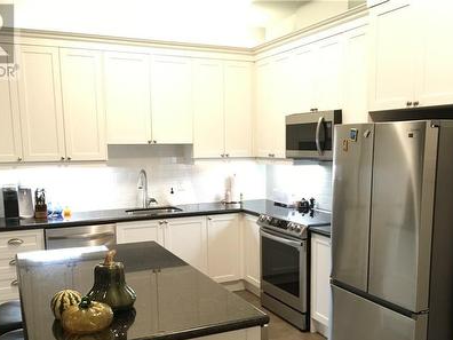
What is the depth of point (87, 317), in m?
1.653
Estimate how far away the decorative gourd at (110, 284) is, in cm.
185.8
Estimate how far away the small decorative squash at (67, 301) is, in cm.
173.8
